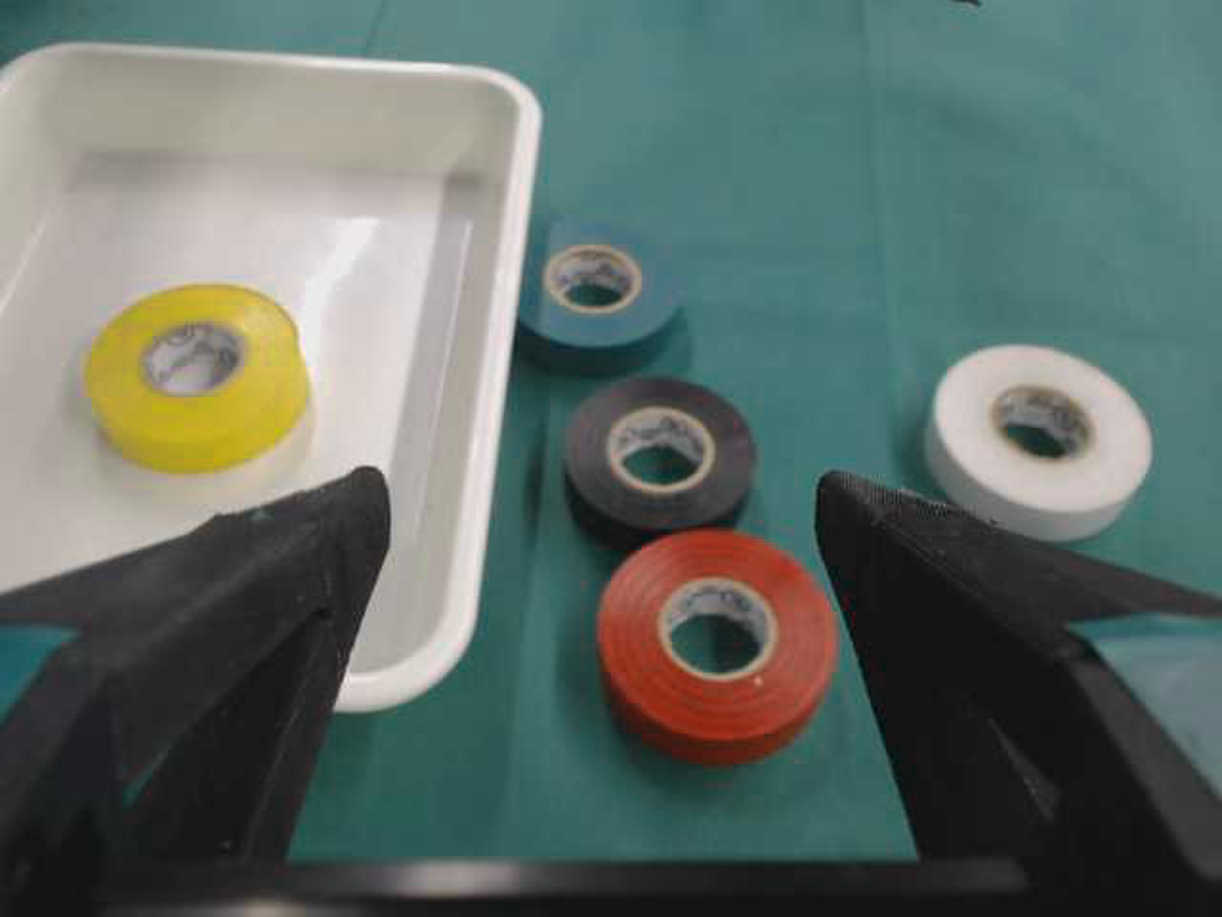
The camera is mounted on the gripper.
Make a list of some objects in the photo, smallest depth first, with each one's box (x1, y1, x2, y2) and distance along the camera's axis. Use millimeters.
1. red tape roll: [598, 529, 836, 764]; 356 mm
2. black tape roll: [565, 376, 756, 548]; 426 mm
3. yellow tape roll: [86, 285, 309, 472]; 445 mm
4. white tape roll: [924, 346, 1151, 541]; 448 mm
5. blue tape roll: [517, 220, 678, 374]; 482 mm
6. white plastic tray: [0, 44, 540, 711]; 514 mm

